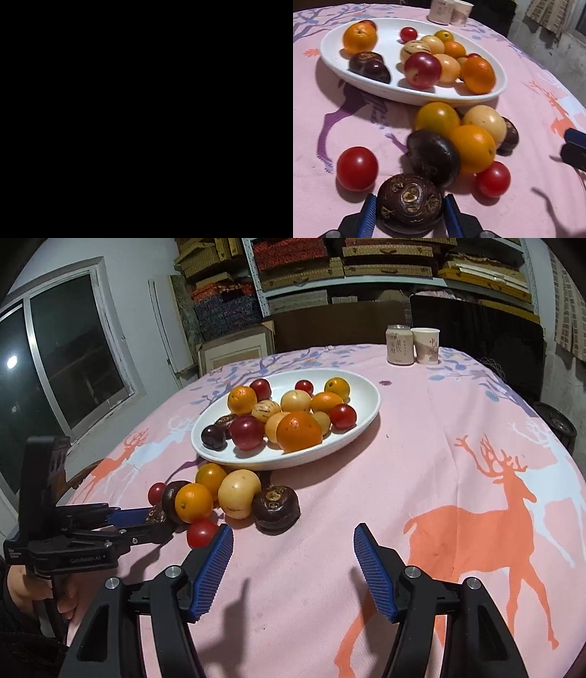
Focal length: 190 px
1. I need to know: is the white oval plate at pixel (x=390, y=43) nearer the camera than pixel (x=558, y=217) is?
No
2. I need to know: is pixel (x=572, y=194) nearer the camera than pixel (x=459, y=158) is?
No
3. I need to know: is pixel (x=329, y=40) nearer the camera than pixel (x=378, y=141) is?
No
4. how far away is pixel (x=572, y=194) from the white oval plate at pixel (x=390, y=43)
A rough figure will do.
0.34 metres
